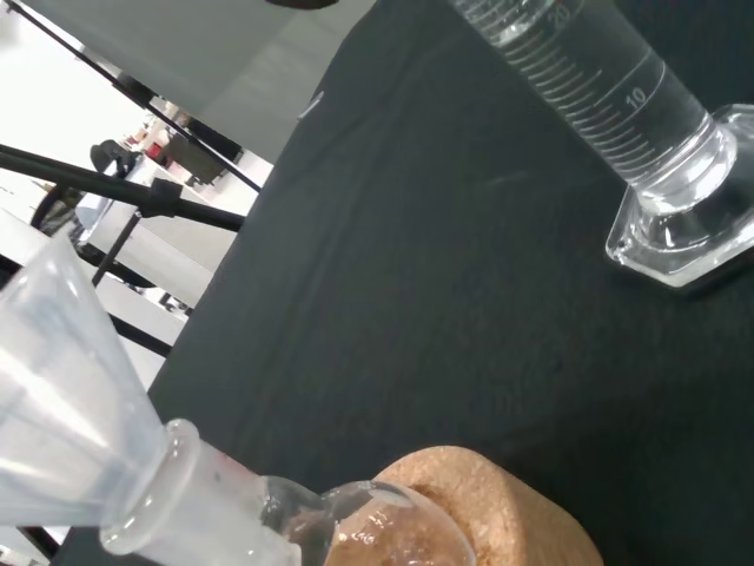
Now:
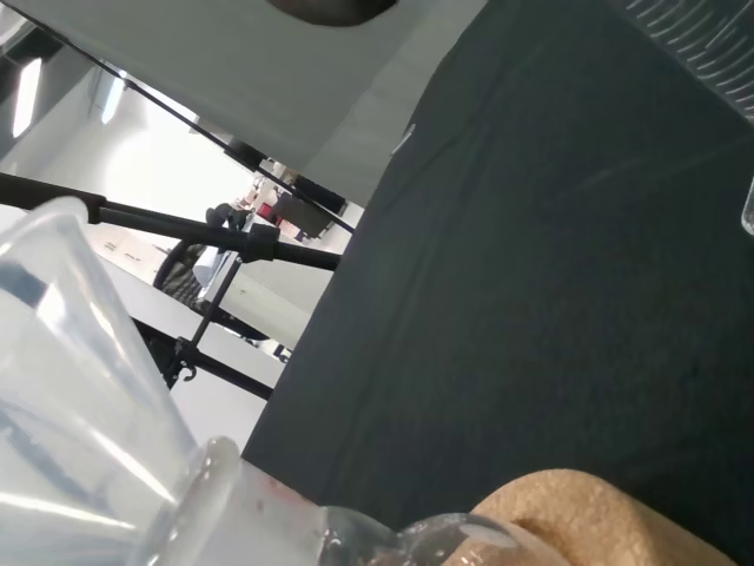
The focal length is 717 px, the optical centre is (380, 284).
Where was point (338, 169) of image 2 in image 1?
[238, 118]
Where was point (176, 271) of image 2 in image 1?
[56, 210]
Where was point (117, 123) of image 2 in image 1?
out of view
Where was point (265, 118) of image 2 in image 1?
[163, 58]
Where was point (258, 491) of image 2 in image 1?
[215, 465]
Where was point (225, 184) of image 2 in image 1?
[112, 118]
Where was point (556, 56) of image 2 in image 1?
[464, 53]
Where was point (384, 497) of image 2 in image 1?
[288, 457]
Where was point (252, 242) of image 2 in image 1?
[154, 197]
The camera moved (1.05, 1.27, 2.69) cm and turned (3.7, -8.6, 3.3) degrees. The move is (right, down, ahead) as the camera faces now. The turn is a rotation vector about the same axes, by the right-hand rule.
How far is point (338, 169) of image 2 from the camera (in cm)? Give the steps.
Same point in image 1: (238, 118)
Lens distortion: small
With the camera's turn undone = (238, 118) rotated by (-3.7, 8.6, -3.3) degrees = (341, 174)
Parallax in y = 174 - 169 = 5 px, too small to triangulate
Depth by eye ~ 218.7 cm
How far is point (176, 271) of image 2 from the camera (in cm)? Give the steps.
Same point in image 1: (56, 210)
Lens distortion: small
With the camera's turn undone = (56, 210) rotated by (-3.7, 8.6, -3.3) degrees = (177, 274)
Parallax in y = 274 - 271 = 3 px, too small to triangulate
Depth by eye ~ 276.7 cm
